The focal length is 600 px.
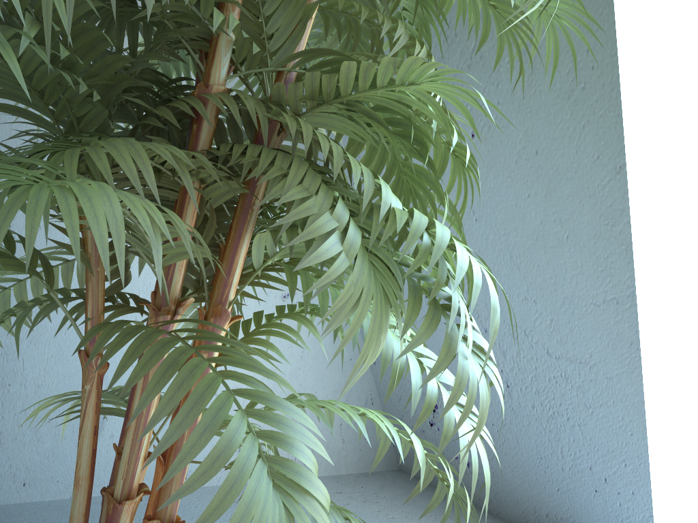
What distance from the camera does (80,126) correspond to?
2.02ft

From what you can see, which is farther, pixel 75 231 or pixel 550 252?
pixel 550 252

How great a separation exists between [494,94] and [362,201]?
109 centimetres

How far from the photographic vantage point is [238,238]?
0.70 meters

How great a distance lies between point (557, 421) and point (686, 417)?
406mm

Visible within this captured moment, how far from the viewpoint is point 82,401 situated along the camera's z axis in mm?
692

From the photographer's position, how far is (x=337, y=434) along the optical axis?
244cm

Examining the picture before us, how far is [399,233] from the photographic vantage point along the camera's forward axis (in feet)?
2.12

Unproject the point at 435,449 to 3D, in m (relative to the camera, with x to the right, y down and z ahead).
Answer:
(0.12, 0.25, 0.81)

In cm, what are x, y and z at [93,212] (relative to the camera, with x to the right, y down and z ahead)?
(-17, -3, 40)

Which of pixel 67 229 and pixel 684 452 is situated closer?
pixel 67 229

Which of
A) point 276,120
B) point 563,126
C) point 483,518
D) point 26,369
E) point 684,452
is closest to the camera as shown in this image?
point 276,120

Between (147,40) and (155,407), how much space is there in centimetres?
51

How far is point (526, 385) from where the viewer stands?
1931mm

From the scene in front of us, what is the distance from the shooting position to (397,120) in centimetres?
75

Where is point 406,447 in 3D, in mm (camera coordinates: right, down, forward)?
(85, 276, 895)

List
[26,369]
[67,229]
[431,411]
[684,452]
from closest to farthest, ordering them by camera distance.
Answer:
[67,229] < [431,411] < [26,369] < [684,452]

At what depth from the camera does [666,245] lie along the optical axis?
1.62 metres

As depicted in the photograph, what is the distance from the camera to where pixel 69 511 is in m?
1.64

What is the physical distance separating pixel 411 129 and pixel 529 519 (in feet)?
6.41

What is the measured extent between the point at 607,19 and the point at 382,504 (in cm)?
175

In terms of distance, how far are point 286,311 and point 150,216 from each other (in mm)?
1727

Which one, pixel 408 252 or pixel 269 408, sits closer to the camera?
pixel 269 408
